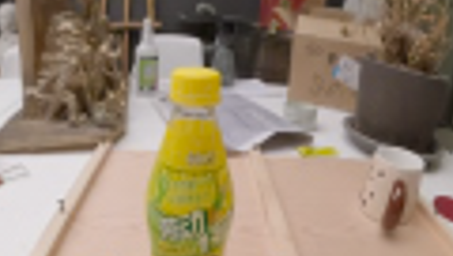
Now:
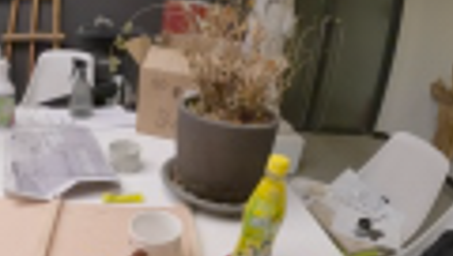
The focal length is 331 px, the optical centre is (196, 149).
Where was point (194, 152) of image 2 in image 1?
[387, 102]
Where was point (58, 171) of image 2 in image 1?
[236, 127]
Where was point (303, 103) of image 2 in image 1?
hidden
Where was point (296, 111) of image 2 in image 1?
hidden
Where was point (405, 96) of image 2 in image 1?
out of view
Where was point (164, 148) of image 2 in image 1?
[323, 114]
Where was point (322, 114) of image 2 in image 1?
hidden
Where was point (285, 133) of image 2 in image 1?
hidden
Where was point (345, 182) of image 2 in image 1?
out of view
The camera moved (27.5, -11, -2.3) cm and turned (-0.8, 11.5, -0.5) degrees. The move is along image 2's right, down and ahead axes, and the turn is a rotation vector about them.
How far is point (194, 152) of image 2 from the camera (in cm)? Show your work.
Match in image 1: (387, 102)
Lens distortion: too large to triangulate
Estimated depth ≈ 68.7 cm
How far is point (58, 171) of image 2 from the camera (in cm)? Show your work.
Match in image 1: (236, 127)
Lens distortion: too large to triangulate
Estimated depth ≈ 75.2 cm
